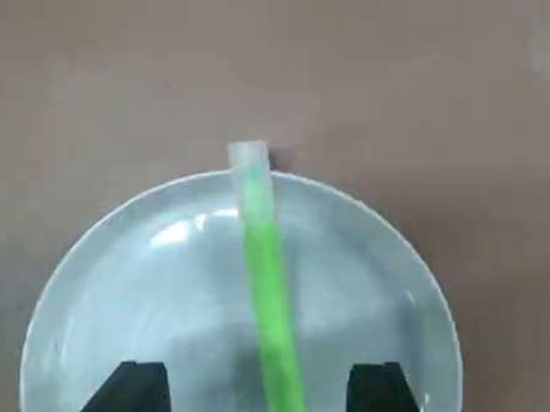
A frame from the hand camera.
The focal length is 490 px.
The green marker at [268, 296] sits 0.21 m from the camera.
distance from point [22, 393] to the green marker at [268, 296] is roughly 0.11 m
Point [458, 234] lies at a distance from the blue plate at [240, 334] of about 0.11 m.
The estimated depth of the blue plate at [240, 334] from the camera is 0.22 m.
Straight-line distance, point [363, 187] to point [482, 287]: 0.07 m.
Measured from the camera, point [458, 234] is 0.22 m away.
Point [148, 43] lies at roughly 0.22 m from the camera.
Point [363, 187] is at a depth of 0.22 m.
